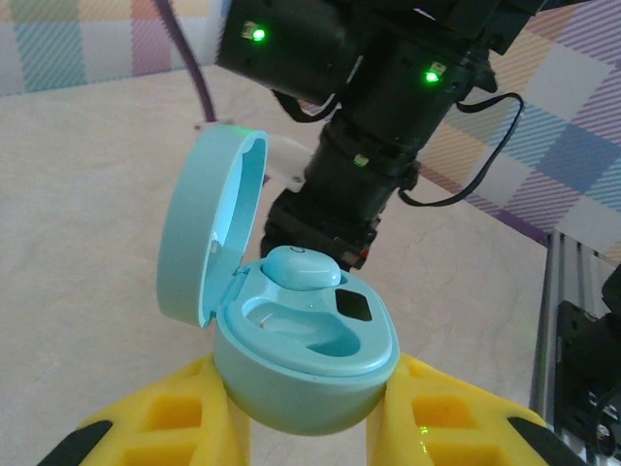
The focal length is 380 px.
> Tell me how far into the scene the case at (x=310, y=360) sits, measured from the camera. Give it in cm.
6.5
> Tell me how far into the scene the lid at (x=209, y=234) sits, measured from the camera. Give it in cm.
6.7
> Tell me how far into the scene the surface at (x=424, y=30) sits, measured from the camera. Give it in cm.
17.7
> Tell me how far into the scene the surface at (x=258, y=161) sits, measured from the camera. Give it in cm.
10.3
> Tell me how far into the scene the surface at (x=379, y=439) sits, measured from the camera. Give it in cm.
6.6
